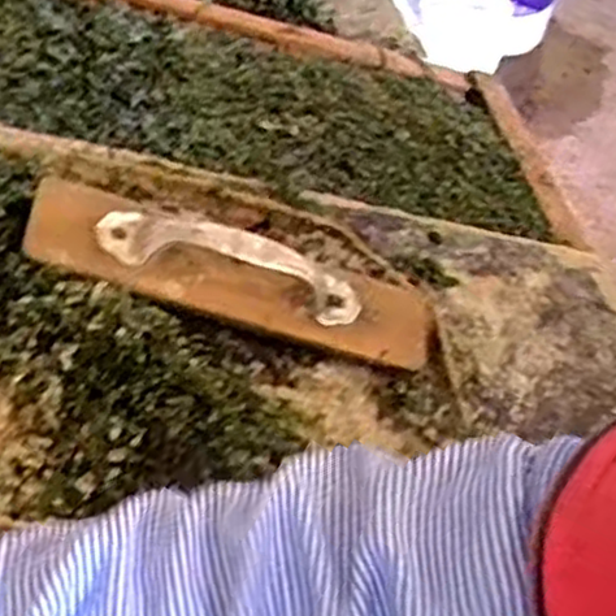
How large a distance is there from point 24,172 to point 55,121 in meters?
0.118

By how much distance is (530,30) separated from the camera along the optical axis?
2.529 meters

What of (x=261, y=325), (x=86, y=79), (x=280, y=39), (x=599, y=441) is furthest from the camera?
(x=280, y=39)

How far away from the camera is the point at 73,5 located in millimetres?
716

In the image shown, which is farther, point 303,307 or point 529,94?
point 529,94

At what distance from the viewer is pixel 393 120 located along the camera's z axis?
0.785 metres

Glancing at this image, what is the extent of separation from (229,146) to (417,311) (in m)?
0.206

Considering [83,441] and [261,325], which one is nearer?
[83,441]

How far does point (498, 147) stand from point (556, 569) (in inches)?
27.05

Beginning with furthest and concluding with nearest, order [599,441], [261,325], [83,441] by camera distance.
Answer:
[261,325] > [83,441] > [599,441]

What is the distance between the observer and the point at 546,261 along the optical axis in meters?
0.669

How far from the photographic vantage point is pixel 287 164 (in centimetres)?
65.4

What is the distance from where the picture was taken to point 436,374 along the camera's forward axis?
507mm

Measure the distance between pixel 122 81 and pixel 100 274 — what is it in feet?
0.861

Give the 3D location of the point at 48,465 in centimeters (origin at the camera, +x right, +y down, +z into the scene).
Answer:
(-10.9, 6.7, 38.2)

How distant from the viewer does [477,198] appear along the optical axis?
73.5cm

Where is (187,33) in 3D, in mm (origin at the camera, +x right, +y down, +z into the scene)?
(-102, -234, 767)

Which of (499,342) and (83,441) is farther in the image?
(499,342)

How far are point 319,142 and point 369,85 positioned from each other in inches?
6.14

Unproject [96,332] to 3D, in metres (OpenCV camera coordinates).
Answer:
(-0.094, 0.011, 0.403)

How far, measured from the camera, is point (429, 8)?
1738 mm

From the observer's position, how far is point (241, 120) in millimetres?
681

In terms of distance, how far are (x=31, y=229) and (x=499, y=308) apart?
31.3cm
